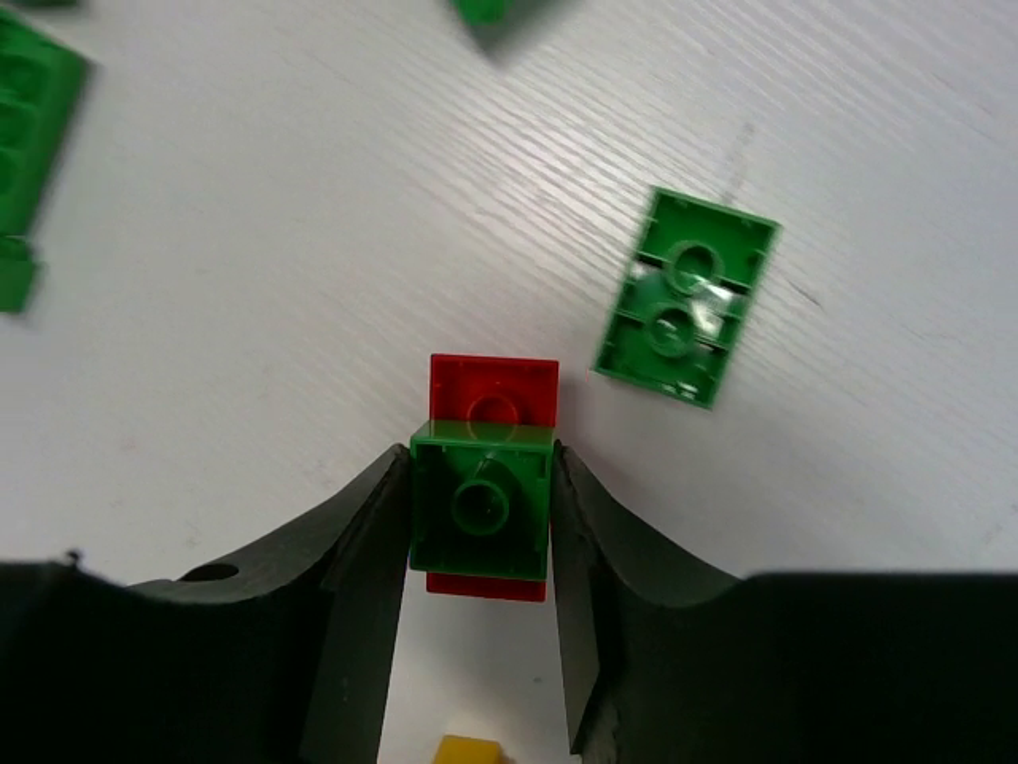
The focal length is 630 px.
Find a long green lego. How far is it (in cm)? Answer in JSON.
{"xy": [40, 72], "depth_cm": 19.3}
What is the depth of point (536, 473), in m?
0.14
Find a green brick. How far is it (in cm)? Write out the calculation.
Position in the image: (694, 269)
Edges: (654, 391), (717, 206)
Apparent span = √((717 - 654)² + (391 - 206)²) = 195 px
Real span ≈ 4.8 cm
Depth = focal length × real span / apparent span = 630 × 4.8 / 195 = 15.5 cm
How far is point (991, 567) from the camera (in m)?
0.17
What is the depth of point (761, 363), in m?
0.17
